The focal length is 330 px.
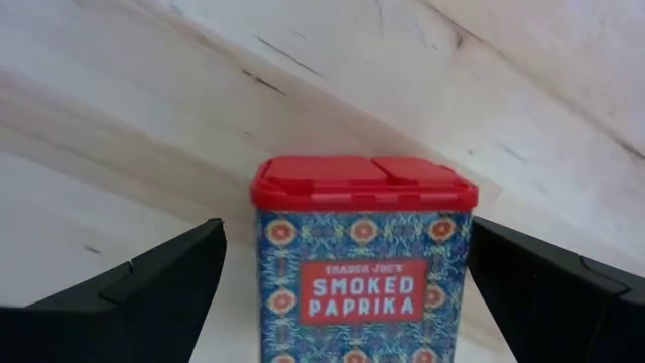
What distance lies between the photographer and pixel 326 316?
0.091 metres

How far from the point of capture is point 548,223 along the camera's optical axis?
144mm

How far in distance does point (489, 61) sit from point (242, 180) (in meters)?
0.106

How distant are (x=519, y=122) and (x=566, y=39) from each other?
0.034 m

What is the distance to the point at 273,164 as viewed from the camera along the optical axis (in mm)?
109

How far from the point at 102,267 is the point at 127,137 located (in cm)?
5.7

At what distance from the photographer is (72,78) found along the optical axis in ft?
0.384

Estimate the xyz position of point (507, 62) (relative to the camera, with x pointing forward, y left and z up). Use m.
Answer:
(0.126, -0.072, 0.045)

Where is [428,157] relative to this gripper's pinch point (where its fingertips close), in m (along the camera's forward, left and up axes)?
(0.024, -0.033, 0.027)

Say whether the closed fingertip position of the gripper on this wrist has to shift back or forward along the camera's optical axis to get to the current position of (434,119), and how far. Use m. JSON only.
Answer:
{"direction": "forward", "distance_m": 0.020}

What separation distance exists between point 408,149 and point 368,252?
2.32 inches

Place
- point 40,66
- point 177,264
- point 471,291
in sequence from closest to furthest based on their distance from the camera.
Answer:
1. point 177,264
2. point 40,66
3. point 471,291

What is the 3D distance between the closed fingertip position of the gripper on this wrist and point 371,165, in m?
0.024

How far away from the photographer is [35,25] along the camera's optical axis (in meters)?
0.112

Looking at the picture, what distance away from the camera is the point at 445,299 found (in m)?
0.093

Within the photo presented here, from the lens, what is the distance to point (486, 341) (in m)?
0.158

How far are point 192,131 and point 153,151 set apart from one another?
0.017 m

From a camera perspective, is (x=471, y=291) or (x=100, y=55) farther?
(x=471, y=291)

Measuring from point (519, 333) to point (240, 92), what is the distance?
0.116 metres

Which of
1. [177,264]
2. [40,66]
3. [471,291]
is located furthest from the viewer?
[471,291]

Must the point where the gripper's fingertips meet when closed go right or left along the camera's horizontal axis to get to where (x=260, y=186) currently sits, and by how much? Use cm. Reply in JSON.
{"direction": "left", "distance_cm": 2.6}

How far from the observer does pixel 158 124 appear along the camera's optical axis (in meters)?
0.123

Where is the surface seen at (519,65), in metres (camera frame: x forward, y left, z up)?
(0.126, -0.077, 0.044)

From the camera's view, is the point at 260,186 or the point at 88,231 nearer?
the point at 260,186

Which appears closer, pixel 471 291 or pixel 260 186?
pixel 260 186

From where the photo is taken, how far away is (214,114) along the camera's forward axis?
0.405 ft

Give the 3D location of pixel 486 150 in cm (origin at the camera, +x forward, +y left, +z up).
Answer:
(13.4, -6.8, 1.2)
